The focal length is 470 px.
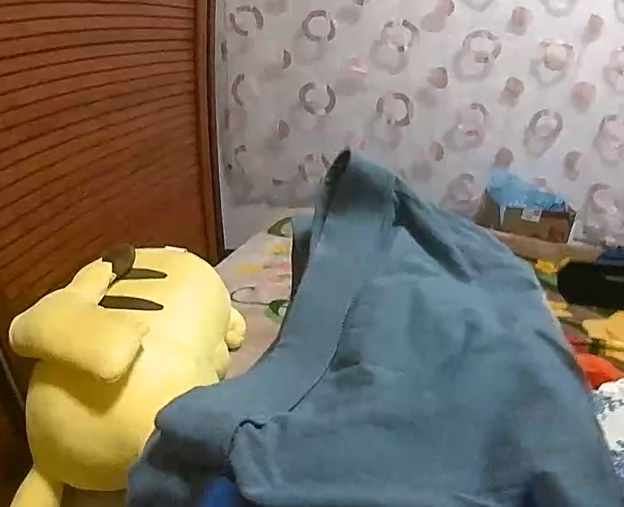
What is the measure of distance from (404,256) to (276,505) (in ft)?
0.487

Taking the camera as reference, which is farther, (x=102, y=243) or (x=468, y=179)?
(x=468, y=179)

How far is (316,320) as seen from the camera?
20.4cm

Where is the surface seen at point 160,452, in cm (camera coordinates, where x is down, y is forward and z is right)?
(6.3, 14.2, -5.2)

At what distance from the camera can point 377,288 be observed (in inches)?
8.34

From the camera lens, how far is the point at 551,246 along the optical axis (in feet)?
4.153

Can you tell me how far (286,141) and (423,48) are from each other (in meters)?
0.693

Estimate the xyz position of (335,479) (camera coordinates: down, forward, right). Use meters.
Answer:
(0.062, 0.121, 0.006)

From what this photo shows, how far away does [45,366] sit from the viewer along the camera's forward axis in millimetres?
433

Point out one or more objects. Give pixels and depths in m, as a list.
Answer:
- folded pants (387, 399): 0.154 m

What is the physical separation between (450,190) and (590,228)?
0.639 metres

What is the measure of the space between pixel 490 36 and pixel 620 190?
843mm

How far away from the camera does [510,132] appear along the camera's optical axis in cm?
179.0

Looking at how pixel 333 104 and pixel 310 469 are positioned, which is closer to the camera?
pixel 310 469

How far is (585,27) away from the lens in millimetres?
1538

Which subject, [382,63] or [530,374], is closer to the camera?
[530,374]

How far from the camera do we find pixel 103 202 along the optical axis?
0.755m

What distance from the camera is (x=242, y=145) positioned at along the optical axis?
2090mm
